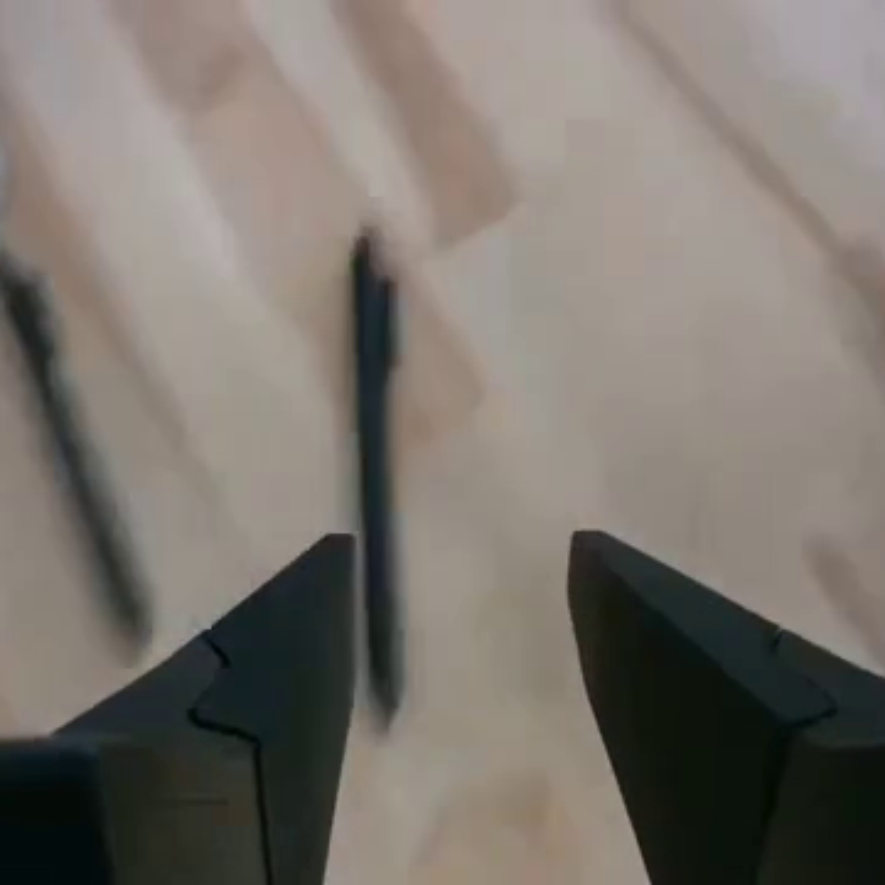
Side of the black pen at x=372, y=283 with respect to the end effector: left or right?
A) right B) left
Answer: B
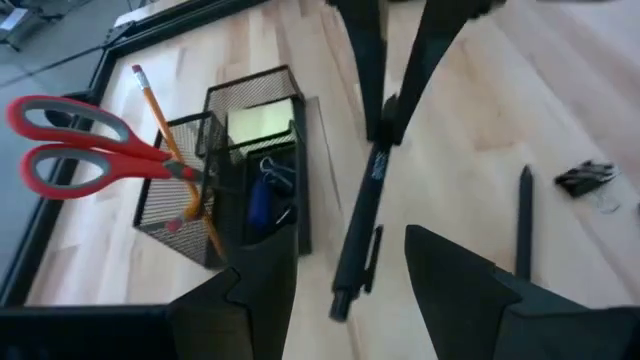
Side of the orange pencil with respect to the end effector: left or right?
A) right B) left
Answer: B
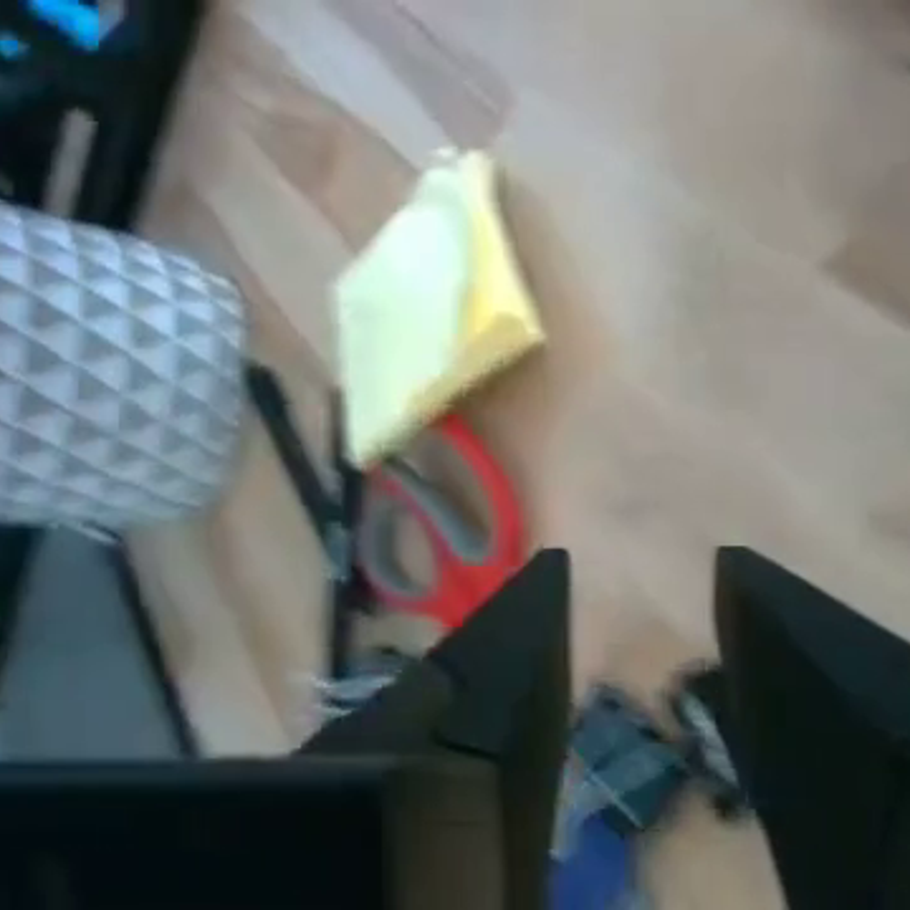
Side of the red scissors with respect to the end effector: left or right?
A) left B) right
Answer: A
